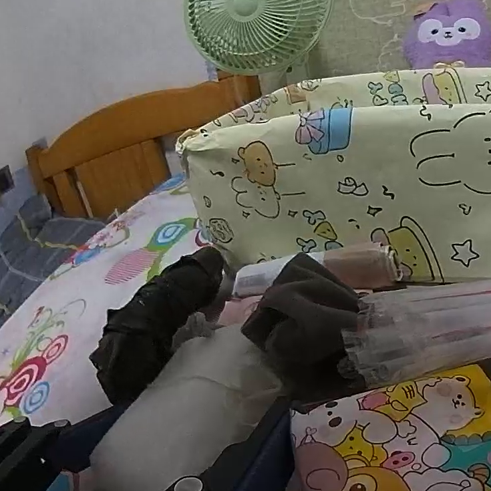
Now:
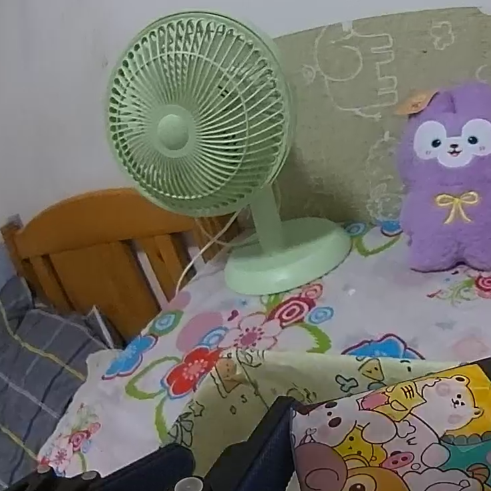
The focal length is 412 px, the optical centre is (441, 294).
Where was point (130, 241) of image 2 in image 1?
[160, 139]
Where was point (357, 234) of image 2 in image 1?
hidden
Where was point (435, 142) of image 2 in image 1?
[434, 31]
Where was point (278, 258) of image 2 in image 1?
hidden
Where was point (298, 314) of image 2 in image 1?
hidden
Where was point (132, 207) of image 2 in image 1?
[168, 105]
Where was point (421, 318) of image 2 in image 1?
hidden
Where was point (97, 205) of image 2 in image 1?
[135, 107]
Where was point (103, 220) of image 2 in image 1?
[139, 121]
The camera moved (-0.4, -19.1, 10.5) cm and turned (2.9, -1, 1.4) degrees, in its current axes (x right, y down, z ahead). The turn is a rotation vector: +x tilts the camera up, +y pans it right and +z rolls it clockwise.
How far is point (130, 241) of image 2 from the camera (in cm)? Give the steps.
Match in image 1: (160, 139)
Lens distortion: too large to triangulate
Depth ≈ 65.3 cm
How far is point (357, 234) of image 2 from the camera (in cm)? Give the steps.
Match in image 1: hidden, so can't triangulate
Depth ≈ 54.7 cm
